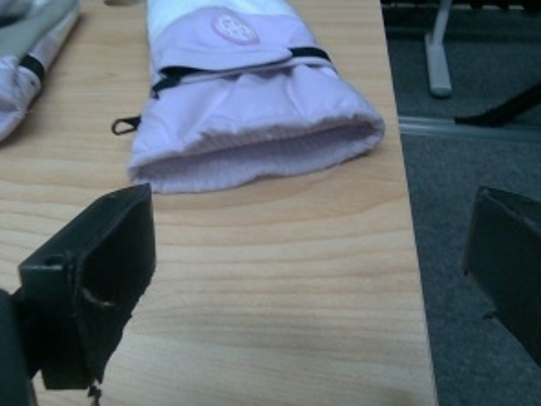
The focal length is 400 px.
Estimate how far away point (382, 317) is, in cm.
13.5
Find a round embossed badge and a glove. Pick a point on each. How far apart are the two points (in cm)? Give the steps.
Round embossed badge: pixel (231, 28), depth ≈ 24.2 cm
Glove: pixel (253, 112), depth ≈ 17.5 cm
Difference across the image ≈ 6.7 cm
Depth difference = 24.2 − 17.5 = 6.7 cm
Straight-line distance = √(difference across the image² + depth difference²) = √(6.7² + 6.7²) = 9.5 cm
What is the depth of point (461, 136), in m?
1.225
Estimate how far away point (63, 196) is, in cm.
18.9
